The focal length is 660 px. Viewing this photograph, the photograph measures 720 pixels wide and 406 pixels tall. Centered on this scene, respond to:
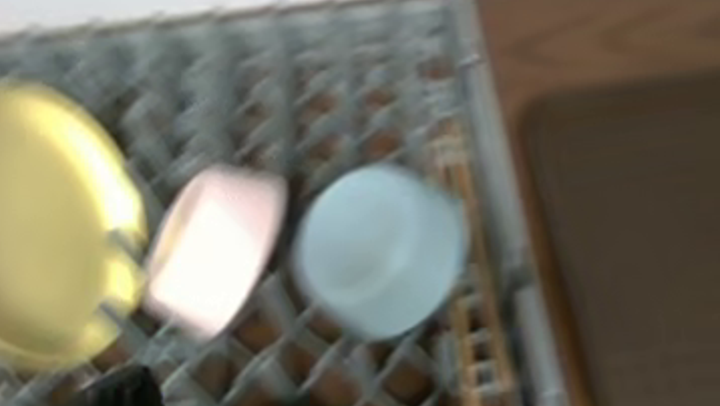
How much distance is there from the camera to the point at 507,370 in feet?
1.48

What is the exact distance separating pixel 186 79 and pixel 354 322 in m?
0.33

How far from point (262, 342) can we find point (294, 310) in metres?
0.03

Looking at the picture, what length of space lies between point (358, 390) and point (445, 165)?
20.0cm

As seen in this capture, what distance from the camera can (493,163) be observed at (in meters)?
0.45

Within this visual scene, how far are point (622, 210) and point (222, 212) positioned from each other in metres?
0.32

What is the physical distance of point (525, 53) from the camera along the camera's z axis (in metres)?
0.64

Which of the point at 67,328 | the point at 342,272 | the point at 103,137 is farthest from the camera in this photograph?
the point at 103,137

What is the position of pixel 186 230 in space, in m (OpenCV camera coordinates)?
(-0.105, 0.016, 0.419)

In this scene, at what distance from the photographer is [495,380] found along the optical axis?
45.0cm

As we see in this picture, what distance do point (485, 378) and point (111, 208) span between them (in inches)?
12.04

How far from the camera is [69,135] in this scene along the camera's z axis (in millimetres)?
504

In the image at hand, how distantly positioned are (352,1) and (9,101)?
0.34m

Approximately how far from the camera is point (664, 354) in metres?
0.45

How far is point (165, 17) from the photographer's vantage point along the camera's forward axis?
0.70 meters

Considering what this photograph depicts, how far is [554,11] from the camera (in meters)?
0.66

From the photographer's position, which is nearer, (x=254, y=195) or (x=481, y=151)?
(x=254, y=195)

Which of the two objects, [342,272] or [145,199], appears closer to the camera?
[342,272]

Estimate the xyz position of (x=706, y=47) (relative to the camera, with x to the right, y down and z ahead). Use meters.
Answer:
(0.347, -0.156, 0.609)

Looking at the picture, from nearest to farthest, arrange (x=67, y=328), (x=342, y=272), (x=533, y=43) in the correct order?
(x=342, y=272) → (x=67, y=328) → (x=533, y=43)

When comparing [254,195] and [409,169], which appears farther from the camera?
[409,169]

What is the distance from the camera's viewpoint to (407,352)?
46.9cm

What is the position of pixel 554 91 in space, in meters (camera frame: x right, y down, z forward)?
(0.182, -0.104, 0.590)
